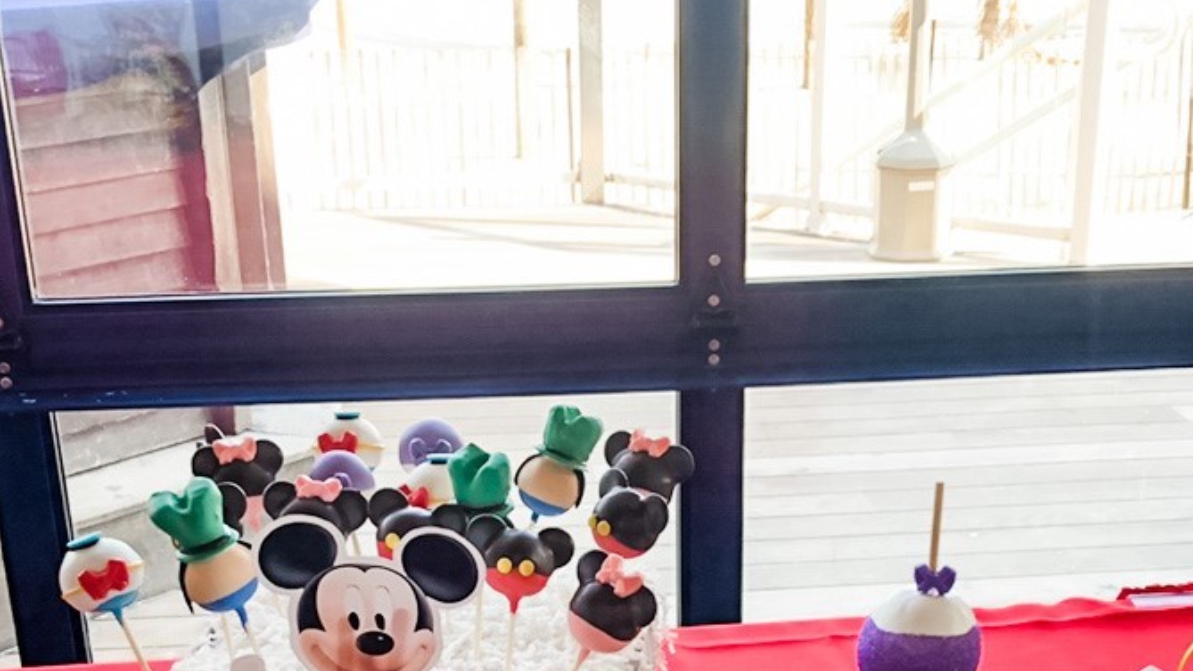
Estimate the depth separation of the spot at pixel [1028, 511] relative to the glass window pane at [343, 106]. Measure in m.
approx. 0.40 m
Straight-line distance, the spot at pixel [792, 29] to the glass window pane at [343, 106]? Measure in m.
approx. 0.37 m
Hey, which is nearer the camera, the spot at pixel [821, 568] or the spot at pixel [182, 243]?
the spot at pixel [182, 243]
Estimate the distance from the camera to the spot at pixel [792, 29]. Measure in m.
approx. 1.97 m
